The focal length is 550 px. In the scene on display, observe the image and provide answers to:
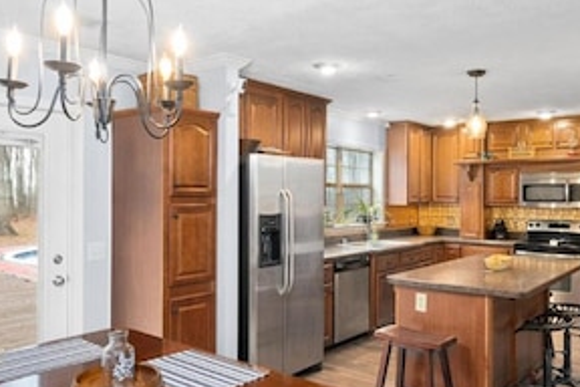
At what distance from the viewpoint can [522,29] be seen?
127 inches

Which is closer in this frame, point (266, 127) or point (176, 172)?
point (176, 172)

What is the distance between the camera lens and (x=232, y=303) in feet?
13.4

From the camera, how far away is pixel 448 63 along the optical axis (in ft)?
13.3

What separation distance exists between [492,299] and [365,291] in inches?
89.7

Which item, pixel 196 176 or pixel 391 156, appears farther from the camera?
pixel 391 156

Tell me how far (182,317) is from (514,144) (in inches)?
187

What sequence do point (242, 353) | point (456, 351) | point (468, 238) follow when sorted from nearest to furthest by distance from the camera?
point (456, 351), point (242, 353), point (468, 238)

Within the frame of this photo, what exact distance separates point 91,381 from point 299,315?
2.90m

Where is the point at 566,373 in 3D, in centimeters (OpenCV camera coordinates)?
(195, 127, 380)

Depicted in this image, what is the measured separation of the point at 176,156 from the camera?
369 cm

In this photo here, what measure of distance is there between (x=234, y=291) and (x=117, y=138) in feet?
4.53

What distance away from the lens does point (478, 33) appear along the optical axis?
331 cm

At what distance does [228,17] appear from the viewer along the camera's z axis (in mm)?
3087

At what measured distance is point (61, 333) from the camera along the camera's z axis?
363 centimetres

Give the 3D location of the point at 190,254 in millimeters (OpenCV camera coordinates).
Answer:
(-677, 423, 3805)

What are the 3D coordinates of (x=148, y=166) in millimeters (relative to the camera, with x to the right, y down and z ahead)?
(-940, -180, 3718)

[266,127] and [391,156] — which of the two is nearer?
[266,127]

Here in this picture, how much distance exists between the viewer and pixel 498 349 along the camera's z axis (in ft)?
11.3

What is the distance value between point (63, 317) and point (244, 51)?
83.6 inches

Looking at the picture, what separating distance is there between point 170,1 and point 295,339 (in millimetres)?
2757

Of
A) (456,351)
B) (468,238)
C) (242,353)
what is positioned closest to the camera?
(456,351)

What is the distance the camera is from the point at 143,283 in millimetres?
3737
